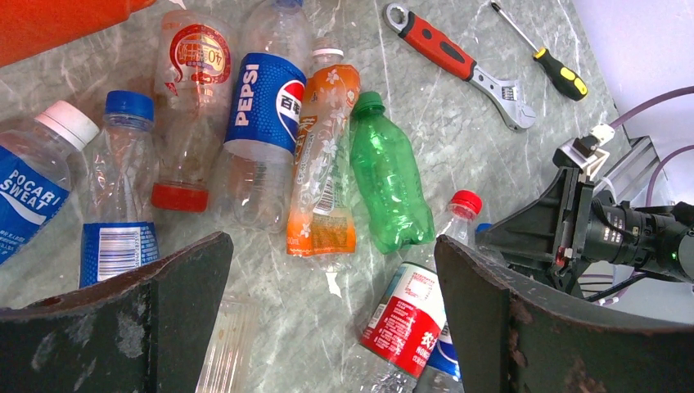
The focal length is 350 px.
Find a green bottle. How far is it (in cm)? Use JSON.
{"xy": [381, 155], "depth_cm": 32.8}
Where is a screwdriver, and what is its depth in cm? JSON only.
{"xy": [565, 78], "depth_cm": 51.5}
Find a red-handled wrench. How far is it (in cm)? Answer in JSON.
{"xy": [427, 40], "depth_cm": 41.4}
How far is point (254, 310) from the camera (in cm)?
31.1
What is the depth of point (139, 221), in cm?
23.0
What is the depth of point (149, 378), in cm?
8.9
